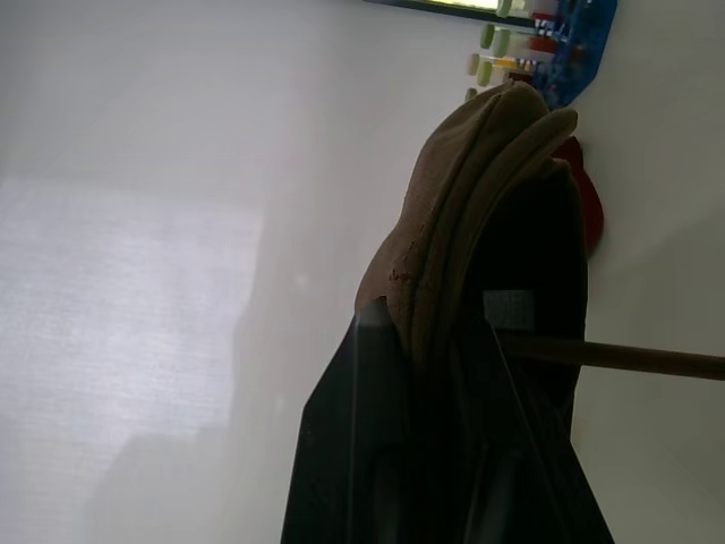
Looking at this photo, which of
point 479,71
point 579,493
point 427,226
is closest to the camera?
point 579,493

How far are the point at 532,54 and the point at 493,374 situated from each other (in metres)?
0.649

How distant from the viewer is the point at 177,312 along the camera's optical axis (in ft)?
2.476

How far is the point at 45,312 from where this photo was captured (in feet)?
2.441

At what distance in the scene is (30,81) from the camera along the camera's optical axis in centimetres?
77.4

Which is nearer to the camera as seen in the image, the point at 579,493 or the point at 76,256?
the point at 579,493

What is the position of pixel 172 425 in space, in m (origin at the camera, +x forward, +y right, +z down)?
(0.753, -0.322, 0.255)

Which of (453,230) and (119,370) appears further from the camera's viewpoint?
(119,370)

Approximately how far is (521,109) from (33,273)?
2.862ft

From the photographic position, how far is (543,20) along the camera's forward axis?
58.6 centimetres

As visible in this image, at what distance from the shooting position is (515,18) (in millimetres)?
628

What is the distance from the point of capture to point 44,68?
2.545ft

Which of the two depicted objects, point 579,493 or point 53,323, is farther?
point 53,323

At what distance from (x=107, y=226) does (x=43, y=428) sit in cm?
35.7

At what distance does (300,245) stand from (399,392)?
0.720 meters

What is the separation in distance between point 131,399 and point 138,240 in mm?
268

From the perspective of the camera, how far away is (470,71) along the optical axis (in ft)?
2.214

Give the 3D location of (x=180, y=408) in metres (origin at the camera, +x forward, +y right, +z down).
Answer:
(0.754, -0.309, 0.226)

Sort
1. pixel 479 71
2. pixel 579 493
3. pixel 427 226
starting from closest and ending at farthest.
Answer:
pixel 579 493, pixel 427 226, pixel 479 71

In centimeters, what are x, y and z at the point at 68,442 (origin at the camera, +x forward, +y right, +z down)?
(74.2, -49.5, 28.1)

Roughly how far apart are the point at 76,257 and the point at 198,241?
20.6 cm

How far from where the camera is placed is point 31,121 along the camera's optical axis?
765mm

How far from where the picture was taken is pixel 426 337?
0.073 meters
